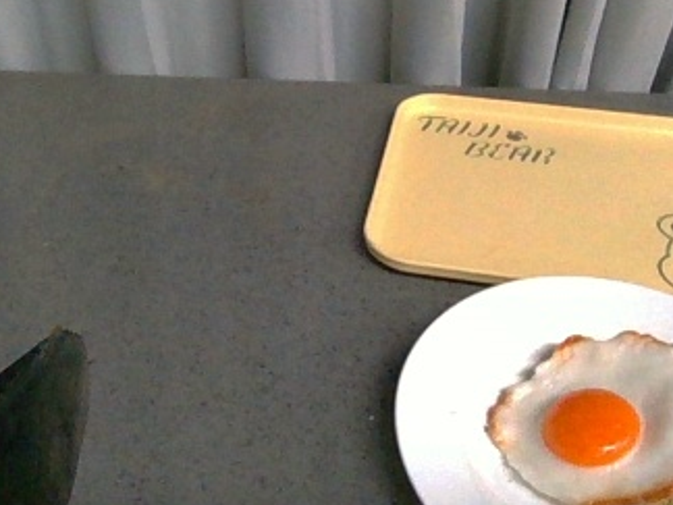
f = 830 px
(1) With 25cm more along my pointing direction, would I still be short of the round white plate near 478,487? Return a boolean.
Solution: False
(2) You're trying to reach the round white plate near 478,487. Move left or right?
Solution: I'm going with right.
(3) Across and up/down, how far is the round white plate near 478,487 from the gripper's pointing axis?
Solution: Go 5.3cm right and 22.9cm down.
